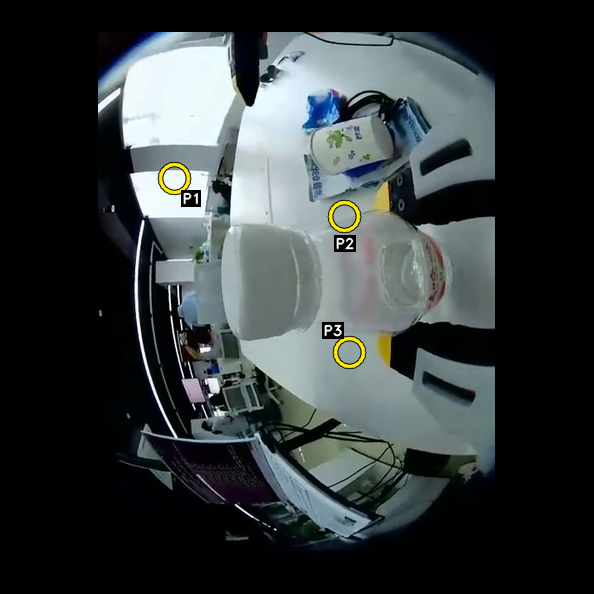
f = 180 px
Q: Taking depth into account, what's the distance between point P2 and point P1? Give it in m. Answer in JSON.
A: {"answer_m": 3.721}
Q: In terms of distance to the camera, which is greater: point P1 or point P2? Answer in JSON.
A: {"answer": "point P1"}
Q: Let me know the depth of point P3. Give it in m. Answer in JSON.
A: {"answer_m": 0.239}
